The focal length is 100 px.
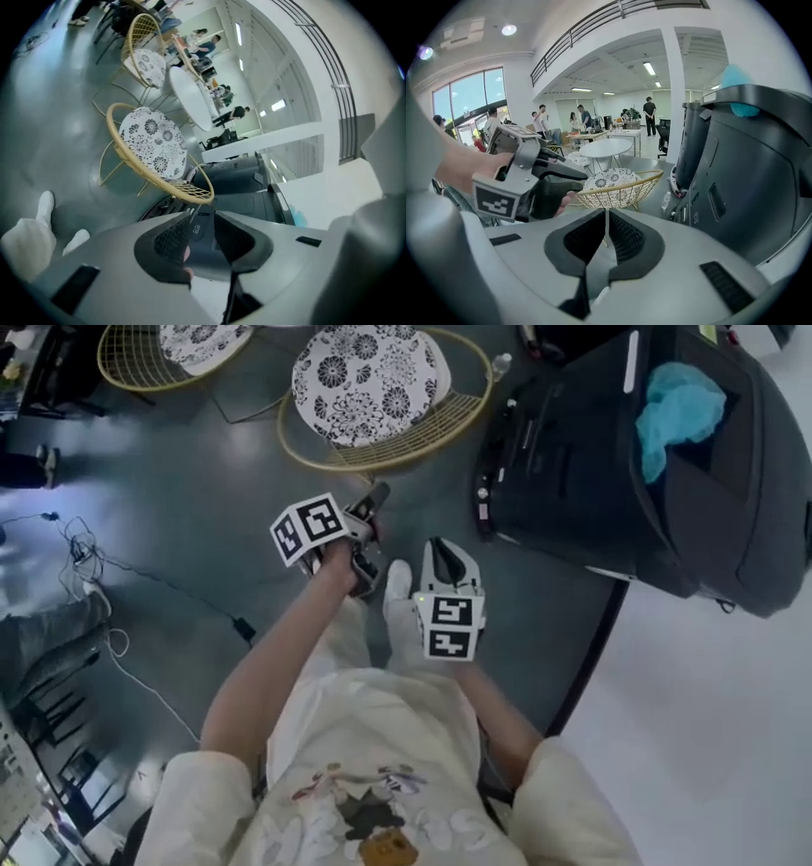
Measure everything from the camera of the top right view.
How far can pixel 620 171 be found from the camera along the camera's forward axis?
79.0cm

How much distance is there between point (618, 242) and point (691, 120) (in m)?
1.12

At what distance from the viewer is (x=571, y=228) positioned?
61mm

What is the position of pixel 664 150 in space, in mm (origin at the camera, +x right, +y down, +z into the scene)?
(1335, -259, 2089)

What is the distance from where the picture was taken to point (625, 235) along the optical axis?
7.3 centimetres

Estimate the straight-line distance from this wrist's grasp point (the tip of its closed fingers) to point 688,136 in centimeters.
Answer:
113.2

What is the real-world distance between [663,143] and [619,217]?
2.37 m

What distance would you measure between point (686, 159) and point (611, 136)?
1.78 m

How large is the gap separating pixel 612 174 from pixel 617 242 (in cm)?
71.0

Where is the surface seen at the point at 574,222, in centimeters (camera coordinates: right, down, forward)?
(-2.8, 5.1, 7.0)

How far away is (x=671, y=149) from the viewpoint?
159.3 cm

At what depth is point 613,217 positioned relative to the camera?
0.298 feet

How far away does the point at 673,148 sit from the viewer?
1.55m

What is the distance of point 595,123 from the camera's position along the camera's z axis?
9.891 feet

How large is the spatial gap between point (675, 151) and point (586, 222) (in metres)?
1.95

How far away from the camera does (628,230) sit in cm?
7.1

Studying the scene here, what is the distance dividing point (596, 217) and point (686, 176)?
121.4 cm

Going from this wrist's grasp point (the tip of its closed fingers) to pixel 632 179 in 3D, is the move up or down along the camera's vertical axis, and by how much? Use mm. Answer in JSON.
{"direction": "down", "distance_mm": 79}

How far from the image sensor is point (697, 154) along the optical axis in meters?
0.74

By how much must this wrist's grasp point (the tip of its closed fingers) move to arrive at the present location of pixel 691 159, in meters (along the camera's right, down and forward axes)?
(0.864, -0.067, 0.698)

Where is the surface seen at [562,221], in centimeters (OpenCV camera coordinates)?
(-3.9, 5.1, 6.8)
